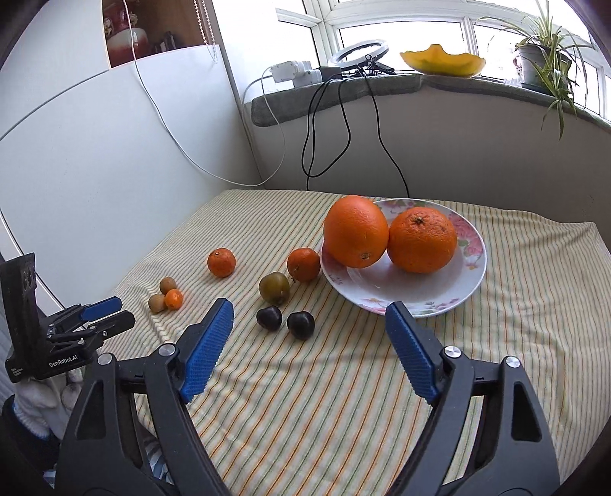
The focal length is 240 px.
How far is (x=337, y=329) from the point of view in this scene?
203 mm

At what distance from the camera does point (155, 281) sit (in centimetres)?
32.3

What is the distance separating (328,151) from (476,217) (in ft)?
1.12

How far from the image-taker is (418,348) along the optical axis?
2.77 inches

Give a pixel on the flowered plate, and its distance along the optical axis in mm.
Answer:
(472, 284), 167 mm

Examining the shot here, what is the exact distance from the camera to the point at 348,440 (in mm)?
120

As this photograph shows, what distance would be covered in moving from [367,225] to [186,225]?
403 millimetres

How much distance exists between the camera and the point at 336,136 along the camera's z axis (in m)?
0.47

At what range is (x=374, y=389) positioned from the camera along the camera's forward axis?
149 millimetres

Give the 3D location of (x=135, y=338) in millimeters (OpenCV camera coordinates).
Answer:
(-226, 129, 228)

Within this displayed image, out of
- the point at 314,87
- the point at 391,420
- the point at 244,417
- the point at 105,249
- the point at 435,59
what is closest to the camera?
the point at 391,420

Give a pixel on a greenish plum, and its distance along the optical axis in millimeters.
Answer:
(274, 286), 235 millimeters

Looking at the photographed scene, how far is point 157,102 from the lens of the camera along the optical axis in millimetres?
356

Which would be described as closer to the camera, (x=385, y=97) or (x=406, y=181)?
(x=385, y=97)

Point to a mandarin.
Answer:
(304,263)

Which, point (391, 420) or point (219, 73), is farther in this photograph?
point (219, 73)

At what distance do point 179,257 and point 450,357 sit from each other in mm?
402

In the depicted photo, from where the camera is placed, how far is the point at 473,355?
140 millimetres

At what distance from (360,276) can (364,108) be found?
35.2 centimetres

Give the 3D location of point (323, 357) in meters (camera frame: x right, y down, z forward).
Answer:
(0.014, 0.098, 0.180)

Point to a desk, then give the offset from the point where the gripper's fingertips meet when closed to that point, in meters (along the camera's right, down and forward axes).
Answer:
(344, 401), offset (0.027, 0.086, 0.018)
